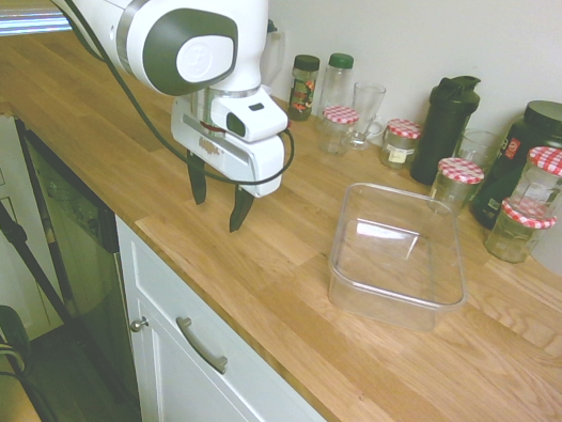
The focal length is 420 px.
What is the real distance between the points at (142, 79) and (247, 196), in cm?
21.6
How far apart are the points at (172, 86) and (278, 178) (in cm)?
18.7
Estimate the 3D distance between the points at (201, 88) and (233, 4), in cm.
9.1
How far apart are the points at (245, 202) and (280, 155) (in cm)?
9.9
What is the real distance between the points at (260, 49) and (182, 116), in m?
0.170
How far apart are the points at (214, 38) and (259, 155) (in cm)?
14.3
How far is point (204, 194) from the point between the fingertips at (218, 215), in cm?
4.3
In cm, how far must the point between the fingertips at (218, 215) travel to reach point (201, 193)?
4.5
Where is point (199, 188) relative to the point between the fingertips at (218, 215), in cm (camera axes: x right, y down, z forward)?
-3.0, -4.2, -0.3
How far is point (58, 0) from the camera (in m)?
0.416
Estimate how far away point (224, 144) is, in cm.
55.8
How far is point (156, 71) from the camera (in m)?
0.404
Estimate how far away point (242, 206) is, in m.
0.596
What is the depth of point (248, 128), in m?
0.488
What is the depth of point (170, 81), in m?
0.413
